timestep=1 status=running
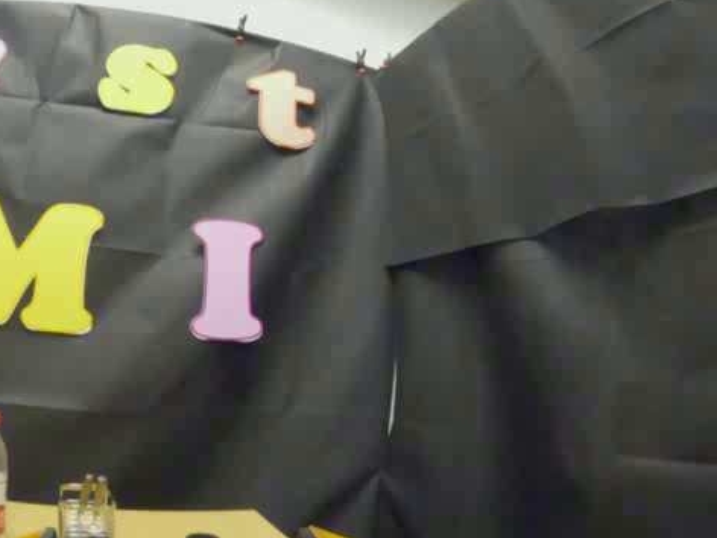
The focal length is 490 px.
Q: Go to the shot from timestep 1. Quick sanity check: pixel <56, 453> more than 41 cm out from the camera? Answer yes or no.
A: Yes
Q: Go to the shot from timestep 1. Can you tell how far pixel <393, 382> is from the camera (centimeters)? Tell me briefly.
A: 115.7 cm or so.
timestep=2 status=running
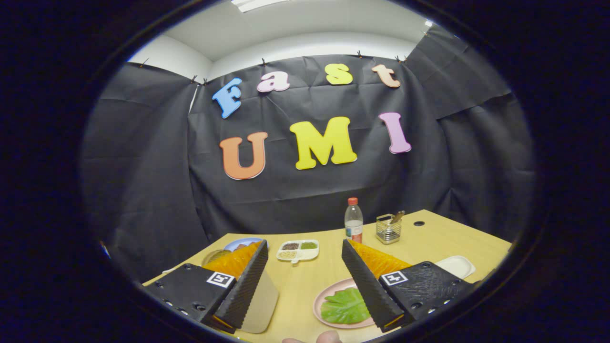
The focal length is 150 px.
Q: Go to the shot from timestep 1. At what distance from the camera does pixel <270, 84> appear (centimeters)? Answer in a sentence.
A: The camera is 122.2 cm from pixel <270, 84>.
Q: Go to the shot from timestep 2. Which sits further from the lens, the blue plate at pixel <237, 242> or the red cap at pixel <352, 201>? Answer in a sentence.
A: My answer is the blue plate.
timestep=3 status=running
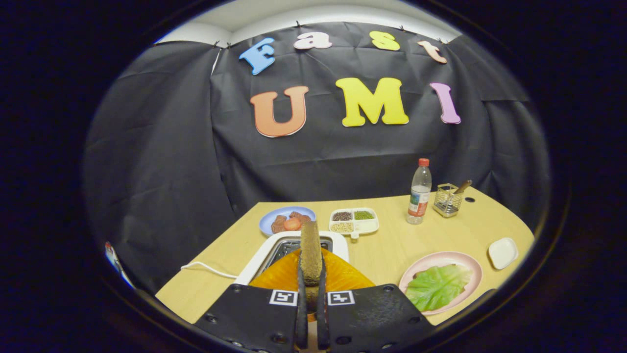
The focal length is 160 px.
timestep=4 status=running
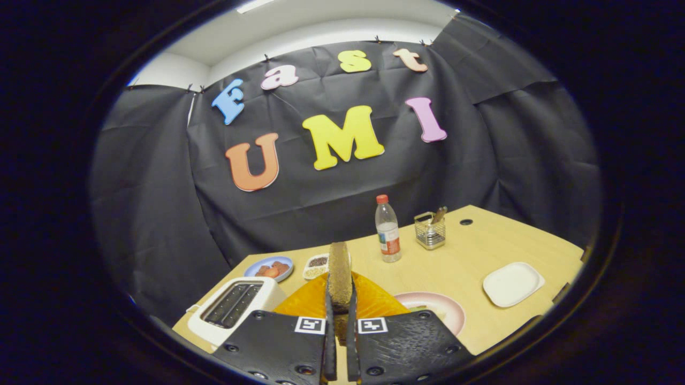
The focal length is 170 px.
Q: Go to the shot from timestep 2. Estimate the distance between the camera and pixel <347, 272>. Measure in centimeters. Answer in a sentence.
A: It's about 35.4 cm away.
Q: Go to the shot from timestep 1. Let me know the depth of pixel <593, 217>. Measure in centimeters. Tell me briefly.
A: Approximately 77.1 cm.
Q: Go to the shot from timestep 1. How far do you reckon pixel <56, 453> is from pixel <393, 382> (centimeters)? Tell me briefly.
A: About 78.4 cm apart.
